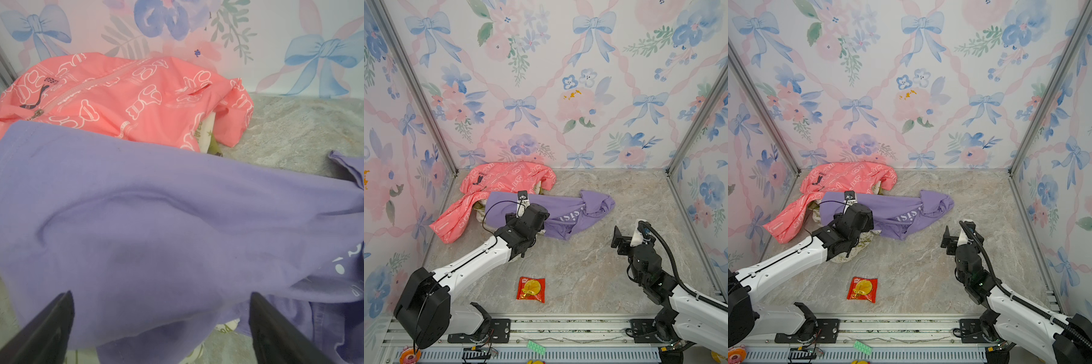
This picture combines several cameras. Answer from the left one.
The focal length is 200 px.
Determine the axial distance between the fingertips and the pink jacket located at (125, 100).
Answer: 10.3 inches
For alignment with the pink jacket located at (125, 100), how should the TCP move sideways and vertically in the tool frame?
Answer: Left 1.8 inches; up 2.3 inches
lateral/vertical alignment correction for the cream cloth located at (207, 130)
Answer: Right 3.1 inches; up 0.7 inches
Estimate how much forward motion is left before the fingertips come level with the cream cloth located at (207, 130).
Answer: 10.4 inches
